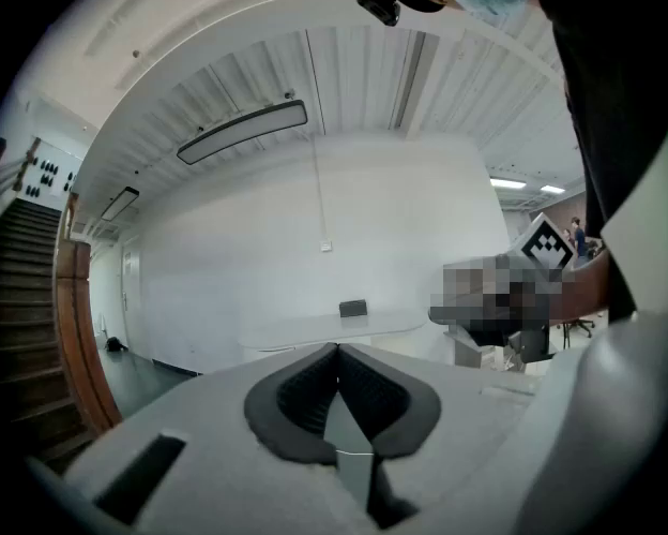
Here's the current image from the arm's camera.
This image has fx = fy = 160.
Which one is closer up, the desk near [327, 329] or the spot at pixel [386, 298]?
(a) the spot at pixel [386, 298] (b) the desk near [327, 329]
b
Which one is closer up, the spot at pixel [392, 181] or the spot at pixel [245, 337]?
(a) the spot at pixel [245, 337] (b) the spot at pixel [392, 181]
a
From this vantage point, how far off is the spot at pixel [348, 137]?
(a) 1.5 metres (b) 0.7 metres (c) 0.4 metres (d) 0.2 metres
a
